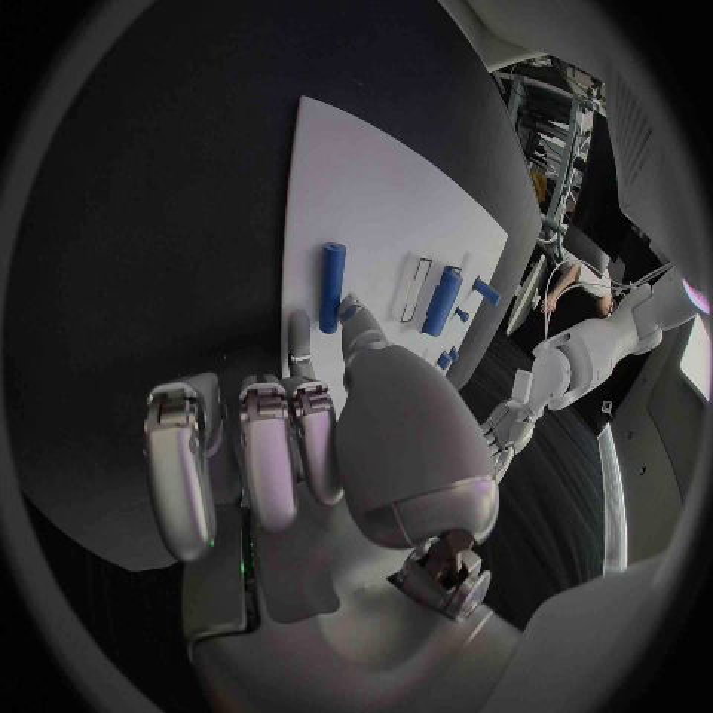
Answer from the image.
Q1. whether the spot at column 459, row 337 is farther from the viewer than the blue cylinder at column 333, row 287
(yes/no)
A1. yes

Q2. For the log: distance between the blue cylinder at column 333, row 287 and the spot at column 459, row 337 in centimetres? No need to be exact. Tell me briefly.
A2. That's roughly 32 cm.

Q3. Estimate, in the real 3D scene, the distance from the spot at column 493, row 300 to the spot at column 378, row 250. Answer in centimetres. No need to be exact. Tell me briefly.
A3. Straight line: 21 cm.

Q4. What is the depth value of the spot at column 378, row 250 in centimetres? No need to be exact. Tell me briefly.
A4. Estimated at 15 cm.

